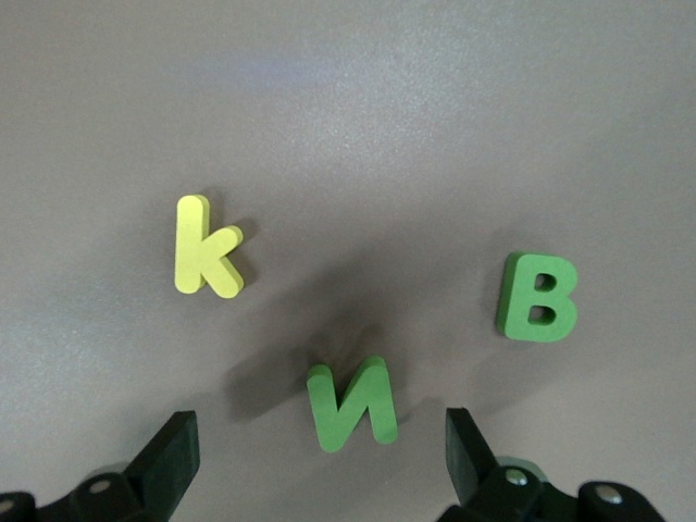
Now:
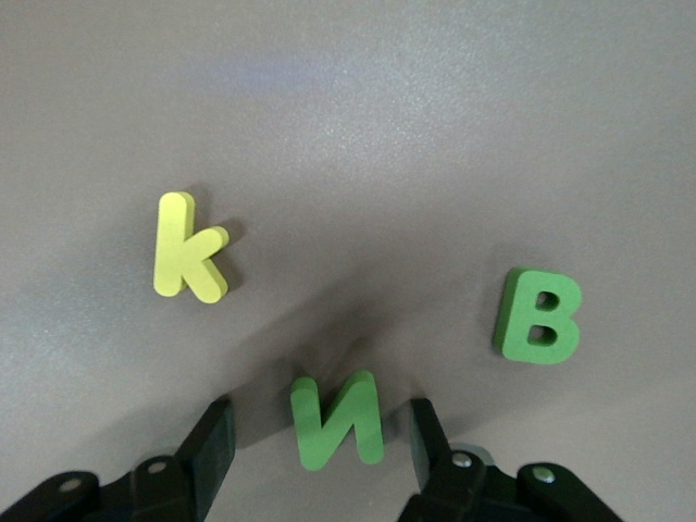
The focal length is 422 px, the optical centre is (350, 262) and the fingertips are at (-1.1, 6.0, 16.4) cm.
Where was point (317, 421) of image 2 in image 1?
[333, 406]
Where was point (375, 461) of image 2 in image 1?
[390, 441]
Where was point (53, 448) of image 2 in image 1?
[87, 442]
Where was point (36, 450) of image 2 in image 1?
[69, 445]
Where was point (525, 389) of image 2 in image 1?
[528, 367]
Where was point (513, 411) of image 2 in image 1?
[518, 389]
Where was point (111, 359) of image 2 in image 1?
[136, 355]
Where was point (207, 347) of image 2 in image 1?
[226, 340]
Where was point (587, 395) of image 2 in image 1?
[588, 370]
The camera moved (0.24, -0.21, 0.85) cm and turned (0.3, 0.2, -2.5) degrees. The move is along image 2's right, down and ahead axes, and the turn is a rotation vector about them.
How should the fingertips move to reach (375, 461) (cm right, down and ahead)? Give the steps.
Same point in image 1: (390, 441)
Lens distortion: small
With the camera's turn undone = (390, 441) rotated by (-0.3, -0.2, 2.5) degrees = (381, 445)
Shift in y = 445 - 461 = -16 px
Pixels from centre = 445 - 262 = 183 px
Depth = (focal length * move down - pixels from centre * move ahead) / shift = (422 * (-0.21) - 183 * 0.85) / (-16) = (-88.62 - 155.55) / (-16) = -244.17 / (-16) = 15.3 cm
Right of the camera = (x - centre x) * depth / focal length = (375 - 350) * 15.3 / 422 = 0.9 cm
Down from the camera = (y - centre y) * depth / focal length = (461 - 262) * 15.3 / 422 = 7.2 cm
From the fingertips = (right, down, depth) - fingertips = (0.9, 7.2, 15.3) - (-1.1, 6.0, 16.4) = (2.0, 1.2, -1.1) cm
Between the fingers? maybe
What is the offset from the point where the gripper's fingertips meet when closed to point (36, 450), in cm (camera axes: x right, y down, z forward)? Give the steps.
Same point in image 1: (69, 445)
Lens distortion: small
With the camera's turn undone = (69, 445) rotated by (-0.3, -0.2, 2.5) degrees = (58, 436)
Shift in x = 58 - 36 = 22 px
Pixels from centre = 58 - 350 = -292 px
Depth = (focal length * move right - pixels from centre * move ahead) / shift = (422 * 0.24 - (-292) * 0.85) / 22 = (101.28 - (-248.2)) / 22 = 349.48 / 22 = 15.9 cm
Right of the camera ~ -12.0 cm
Down from the camera ~ 7.2 cm
From the fingertips = (right, down, depth) - fingertips = (-12.0, 7.2, 15.9) - (-1.1, 6.0, 16.4) = (-10.9, 1.2, -0.5) cm
Between the fingers? no
